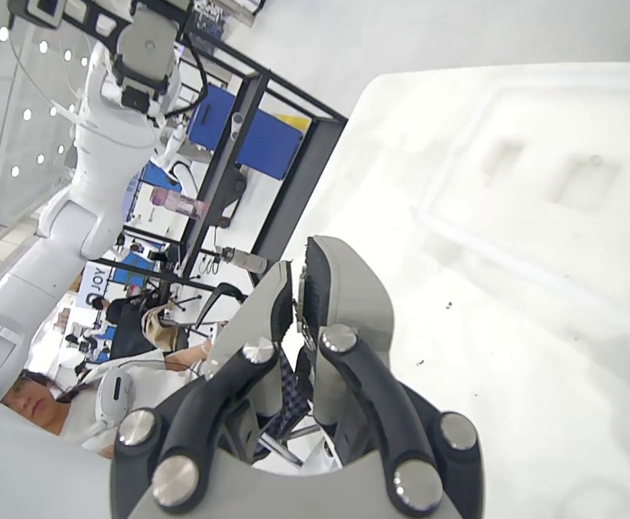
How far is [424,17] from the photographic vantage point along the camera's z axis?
1753mm

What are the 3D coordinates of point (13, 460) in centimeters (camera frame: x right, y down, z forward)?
(-32.6, 21.8, 31.5)

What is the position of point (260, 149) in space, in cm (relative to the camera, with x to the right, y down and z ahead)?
(-41.1, -81.0, 233.3)

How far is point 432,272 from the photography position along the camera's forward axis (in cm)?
43.8

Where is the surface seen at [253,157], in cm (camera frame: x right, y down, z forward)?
(-46.7, -75.4, 234.2)

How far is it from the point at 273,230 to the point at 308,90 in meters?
1.930

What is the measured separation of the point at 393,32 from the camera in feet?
6.485

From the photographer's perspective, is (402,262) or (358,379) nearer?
(358,379)

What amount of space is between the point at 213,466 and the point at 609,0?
1.561m

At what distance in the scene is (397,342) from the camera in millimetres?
451

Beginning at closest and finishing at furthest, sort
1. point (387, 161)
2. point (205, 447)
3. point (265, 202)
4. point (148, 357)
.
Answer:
point (205, 447) < point (387, 161) < point (148, 357) < point (265, 202)

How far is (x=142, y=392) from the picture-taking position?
34.82 inches

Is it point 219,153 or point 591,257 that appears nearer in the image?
point 591,257

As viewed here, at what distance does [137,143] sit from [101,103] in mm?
71

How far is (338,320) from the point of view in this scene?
9.6 centimetres

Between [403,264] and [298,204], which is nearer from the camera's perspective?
[403,264]

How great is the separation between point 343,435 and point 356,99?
7.701ft

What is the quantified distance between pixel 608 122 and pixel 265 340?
375mm

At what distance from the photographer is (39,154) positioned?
5487 millimetres

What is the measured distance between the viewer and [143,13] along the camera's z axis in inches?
10.89

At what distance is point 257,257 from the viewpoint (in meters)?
1.453

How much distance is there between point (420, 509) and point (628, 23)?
1.440m

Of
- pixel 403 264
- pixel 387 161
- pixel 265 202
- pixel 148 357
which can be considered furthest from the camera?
pixel 265 202
